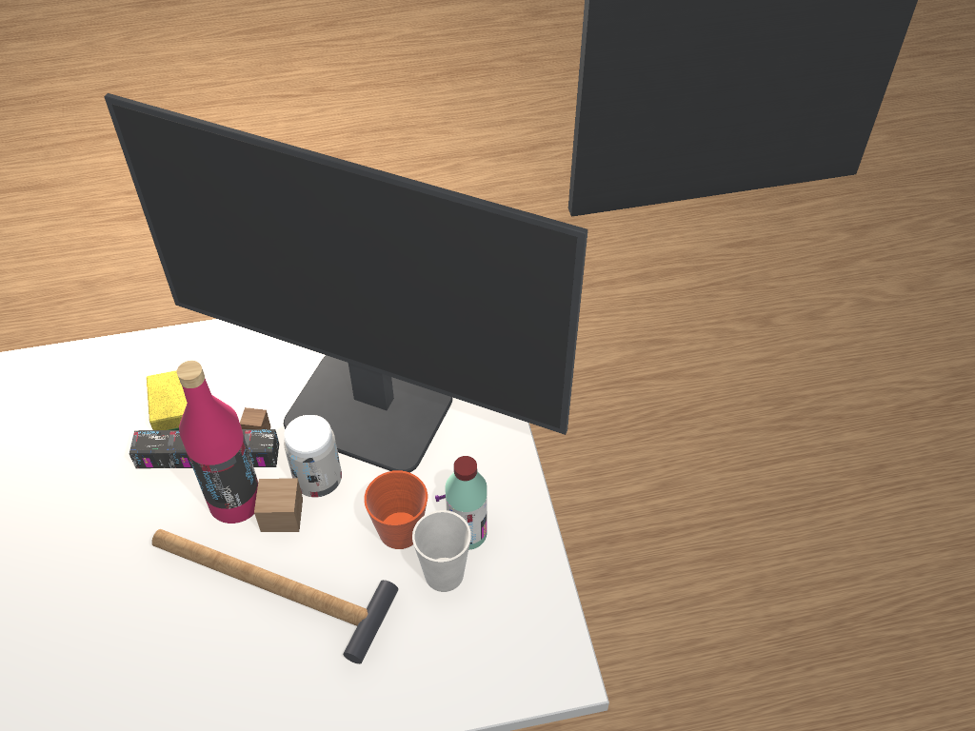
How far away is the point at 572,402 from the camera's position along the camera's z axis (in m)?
2.41

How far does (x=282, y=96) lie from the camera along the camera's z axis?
3.09 meters

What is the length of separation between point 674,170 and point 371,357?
145.6 cm

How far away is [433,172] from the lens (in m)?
2.89

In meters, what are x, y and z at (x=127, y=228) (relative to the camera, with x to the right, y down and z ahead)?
(-0.923, -0.350, 2.755)

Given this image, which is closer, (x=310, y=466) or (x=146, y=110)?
(x=146, y=110)

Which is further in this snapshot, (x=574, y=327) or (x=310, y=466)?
(x=310, y=466)

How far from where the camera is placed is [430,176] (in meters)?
2.88

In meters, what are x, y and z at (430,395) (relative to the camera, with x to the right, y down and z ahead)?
(-0.086, 0.046, 1.636)

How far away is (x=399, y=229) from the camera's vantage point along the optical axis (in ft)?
4.20

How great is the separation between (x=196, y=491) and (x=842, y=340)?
63.30 inches

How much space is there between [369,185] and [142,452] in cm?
57.0

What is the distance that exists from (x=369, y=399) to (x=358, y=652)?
0.40 m

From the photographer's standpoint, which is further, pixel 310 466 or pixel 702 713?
pixel 702 713

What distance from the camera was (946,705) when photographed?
1.98 metres

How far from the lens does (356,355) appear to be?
151.9cm

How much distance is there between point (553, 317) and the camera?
1.29m
